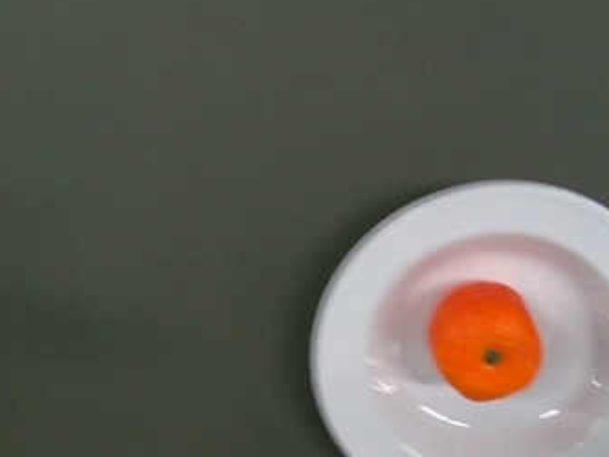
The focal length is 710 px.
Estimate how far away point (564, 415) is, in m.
0.444
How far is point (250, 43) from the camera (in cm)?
41.6
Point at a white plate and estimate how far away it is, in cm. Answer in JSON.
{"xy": [600, 292], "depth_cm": 41.6}
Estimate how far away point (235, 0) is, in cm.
41.0
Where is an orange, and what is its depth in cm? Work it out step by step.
Location: (481, 333)
Endpoints: (461, 285), (506, 395)
Size in pixels = sqrt((506 - 461)^2 + (395 - 285)^2) = 119 px
Physical size: about 6.8 cm
Distance from the camera = focal length * physical size / size in pixels = 710 * 6.8 / 119 = 40.6 cm
